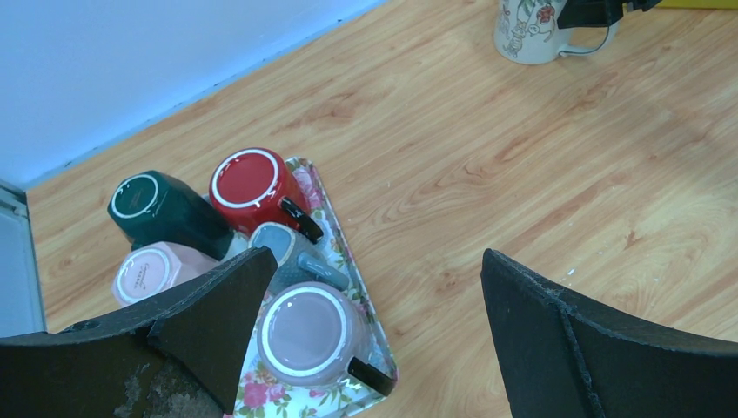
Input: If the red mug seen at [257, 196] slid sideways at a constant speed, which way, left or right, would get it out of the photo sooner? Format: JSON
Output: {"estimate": "left"}
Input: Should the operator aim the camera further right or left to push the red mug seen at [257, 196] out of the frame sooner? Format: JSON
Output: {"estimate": "right"}
